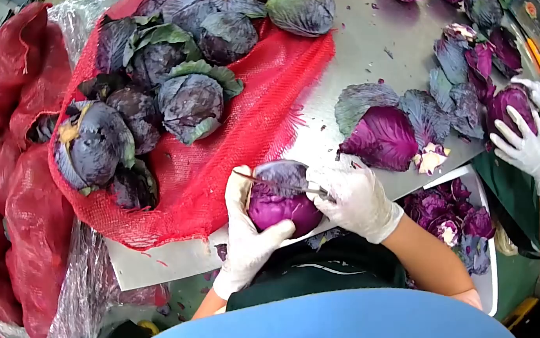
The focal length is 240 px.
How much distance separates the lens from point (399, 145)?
0.395 m

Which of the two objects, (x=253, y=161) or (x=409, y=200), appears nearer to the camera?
(x=253, y=161)

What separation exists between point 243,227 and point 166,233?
18.2cm

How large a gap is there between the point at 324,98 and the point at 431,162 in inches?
9.66

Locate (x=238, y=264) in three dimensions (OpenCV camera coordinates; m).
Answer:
(-0.045, 0.135, 0.322)

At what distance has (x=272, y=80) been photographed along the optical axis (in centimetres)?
46.0

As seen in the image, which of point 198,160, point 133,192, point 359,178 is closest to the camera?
point 359,178

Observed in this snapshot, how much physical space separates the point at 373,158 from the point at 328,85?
173mm

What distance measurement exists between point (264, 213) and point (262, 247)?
0.045 metres

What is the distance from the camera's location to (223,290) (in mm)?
328

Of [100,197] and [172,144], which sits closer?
[100,197]

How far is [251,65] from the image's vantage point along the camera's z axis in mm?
493

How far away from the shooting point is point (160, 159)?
0.512 metres

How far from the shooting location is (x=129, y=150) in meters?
0.387

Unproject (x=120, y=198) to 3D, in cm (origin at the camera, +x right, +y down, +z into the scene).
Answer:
(-28.6, 5.6, 39.6)

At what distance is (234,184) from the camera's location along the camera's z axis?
1.113 feet

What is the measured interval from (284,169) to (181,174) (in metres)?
0.268

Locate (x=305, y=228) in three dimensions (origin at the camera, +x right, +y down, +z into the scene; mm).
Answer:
(50, 84, 335)

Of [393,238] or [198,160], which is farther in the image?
[198,160]

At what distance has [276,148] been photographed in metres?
0.437

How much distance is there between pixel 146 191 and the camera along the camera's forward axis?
47.2 cm

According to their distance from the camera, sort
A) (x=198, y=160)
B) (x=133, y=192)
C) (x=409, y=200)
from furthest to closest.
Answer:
1. (x=409, y=200)
2. (x=198, y=160)
3. (x=133, y=192)

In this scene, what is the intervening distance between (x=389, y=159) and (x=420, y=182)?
0.082 metres
